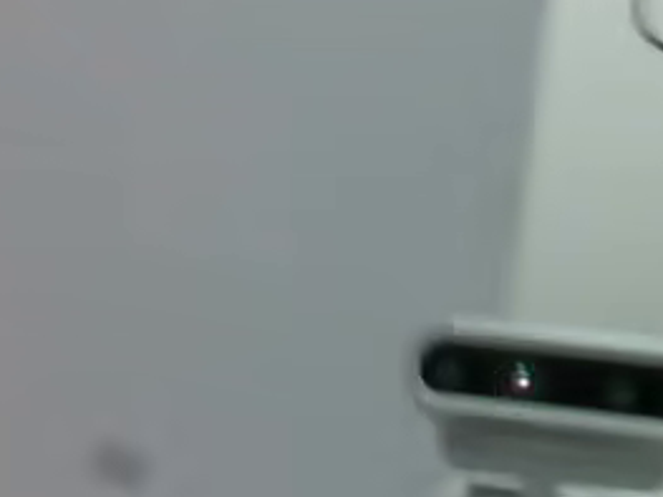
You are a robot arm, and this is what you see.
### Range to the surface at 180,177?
89.1cm

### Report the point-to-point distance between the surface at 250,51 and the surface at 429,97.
10.8cm

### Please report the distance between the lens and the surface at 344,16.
88.8cm

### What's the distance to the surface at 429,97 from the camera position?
87.5cm

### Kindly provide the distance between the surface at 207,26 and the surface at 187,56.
2.1cm

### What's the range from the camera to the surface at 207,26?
90.0cm

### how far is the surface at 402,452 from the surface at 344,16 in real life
25.3cm

